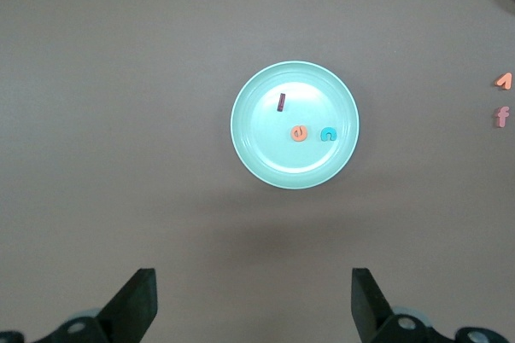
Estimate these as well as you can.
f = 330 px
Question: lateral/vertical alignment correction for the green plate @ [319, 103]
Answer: Shift 7.9 centimeters to the right and 10.4 centimeters up.

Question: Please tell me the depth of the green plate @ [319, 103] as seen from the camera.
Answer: Maybe 52.4 centimeters.

